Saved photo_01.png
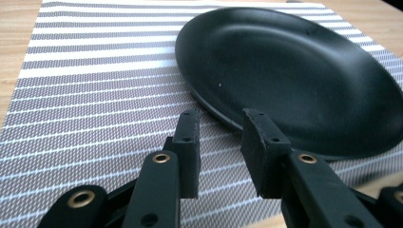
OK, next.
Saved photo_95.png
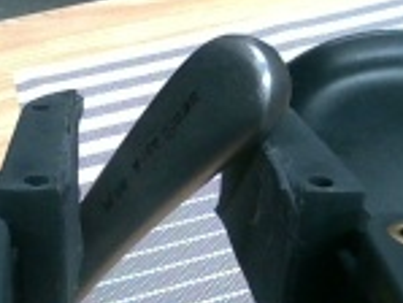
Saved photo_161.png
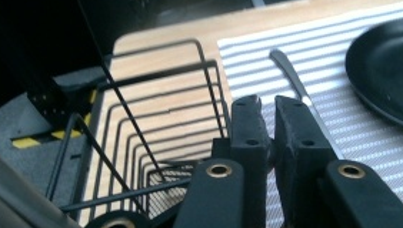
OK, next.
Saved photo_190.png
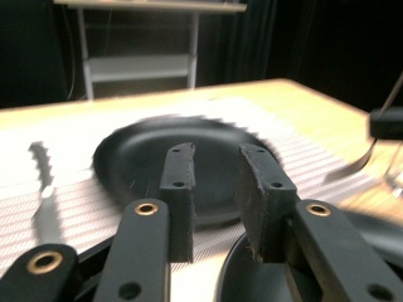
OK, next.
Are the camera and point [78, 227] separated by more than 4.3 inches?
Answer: yes
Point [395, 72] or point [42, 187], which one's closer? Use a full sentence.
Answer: Of point [42, 187] and point [395, 72], the camera is closer to point [42, 187].
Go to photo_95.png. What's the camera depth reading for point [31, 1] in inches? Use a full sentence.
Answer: The estimated depth of point [31, 1] from the camera is 65.3 inches.
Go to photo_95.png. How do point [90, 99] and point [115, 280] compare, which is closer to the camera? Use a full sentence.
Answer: In the depth comparison of point [90, 99] and point [115, 280], the closer one is point [115, 280].
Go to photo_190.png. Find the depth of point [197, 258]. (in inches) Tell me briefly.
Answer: In camera coordinates, point [197, 258] has a depth of 9.0 inches.
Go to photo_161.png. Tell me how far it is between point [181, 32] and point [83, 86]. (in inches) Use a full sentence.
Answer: Taking depth into account, point [181, 32] and point [83, 86] are 42.3 inches apart.
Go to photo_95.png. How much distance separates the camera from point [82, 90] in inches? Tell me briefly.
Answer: The camera sees point [82, 90] at a depth of 16.4 inches.
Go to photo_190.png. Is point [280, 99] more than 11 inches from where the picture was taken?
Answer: yes
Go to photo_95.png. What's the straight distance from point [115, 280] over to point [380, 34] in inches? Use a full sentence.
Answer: The segment joining point [115, 280] and point [380, 34] has a length of 9.7 inches.
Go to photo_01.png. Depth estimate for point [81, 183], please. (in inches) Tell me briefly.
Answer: Along the camera's viewing axis, point [81, 183] is 4.8 inches out.
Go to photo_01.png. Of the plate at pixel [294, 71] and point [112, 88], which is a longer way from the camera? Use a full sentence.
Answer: For the plate at pixel [294, 71] versus point [112, 88], the deeper object is the plate at pixel [294, 71].
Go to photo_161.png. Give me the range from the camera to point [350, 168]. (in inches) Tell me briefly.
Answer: The range from the camera to point [350, 168] is 2.7 inches.
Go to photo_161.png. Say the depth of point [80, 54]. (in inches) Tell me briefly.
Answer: Measured from the camera, point [80, 54] is 55.2 inches away.
